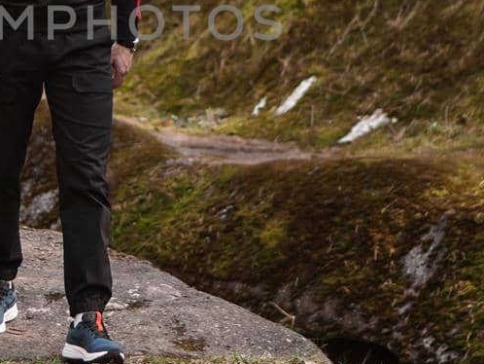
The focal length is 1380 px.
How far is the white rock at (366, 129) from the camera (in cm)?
931.2
